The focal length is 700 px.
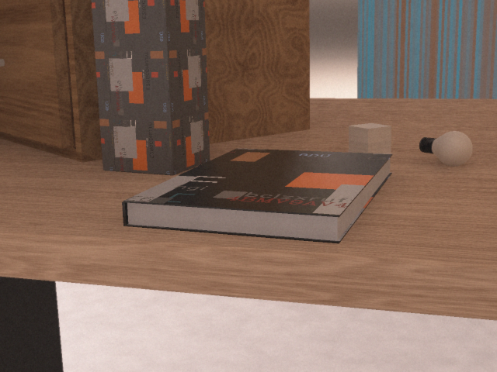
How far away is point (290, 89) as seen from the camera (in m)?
0.81

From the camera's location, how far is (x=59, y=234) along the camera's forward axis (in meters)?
0.42

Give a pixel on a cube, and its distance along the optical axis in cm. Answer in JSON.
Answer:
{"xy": [370, 139], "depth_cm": 63.6}

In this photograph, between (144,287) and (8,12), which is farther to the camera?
(8,12)

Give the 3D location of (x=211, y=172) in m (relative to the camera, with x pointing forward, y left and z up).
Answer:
(0.513, 0.027, 0.010)

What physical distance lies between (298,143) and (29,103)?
278mm

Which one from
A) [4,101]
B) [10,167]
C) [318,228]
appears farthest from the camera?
[4,101]

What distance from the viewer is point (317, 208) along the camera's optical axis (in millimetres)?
404

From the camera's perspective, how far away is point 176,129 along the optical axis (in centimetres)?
58.5

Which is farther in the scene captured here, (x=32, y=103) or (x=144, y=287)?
(x=32, y=103)

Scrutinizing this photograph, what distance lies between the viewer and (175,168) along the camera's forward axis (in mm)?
588

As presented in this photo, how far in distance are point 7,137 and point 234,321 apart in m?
1.31

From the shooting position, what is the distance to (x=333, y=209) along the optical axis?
1.311 ft

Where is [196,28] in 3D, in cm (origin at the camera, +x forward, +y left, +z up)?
(60.5, 4.5, 13.7)

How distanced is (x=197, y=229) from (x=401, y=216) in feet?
0.43

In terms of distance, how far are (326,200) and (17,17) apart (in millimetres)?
426

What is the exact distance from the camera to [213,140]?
2.456 feet

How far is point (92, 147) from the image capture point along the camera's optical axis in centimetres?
66.0
